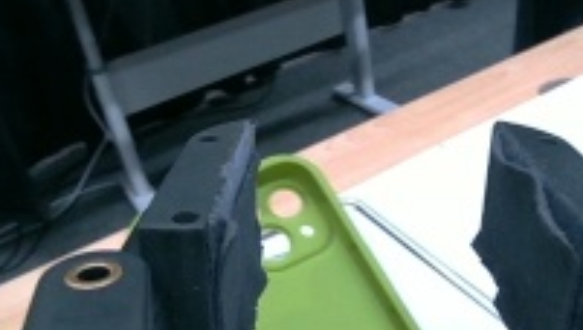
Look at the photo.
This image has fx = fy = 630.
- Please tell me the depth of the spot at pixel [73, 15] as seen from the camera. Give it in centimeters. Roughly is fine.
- 143 centimeters.
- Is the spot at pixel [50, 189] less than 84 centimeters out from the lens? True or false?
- False.
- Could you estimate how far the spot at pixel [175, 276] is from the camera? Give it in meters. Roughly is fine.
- 0.08 meters.
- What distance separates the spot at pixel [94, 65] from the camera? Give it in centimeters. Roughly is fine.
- 150 centimeters.
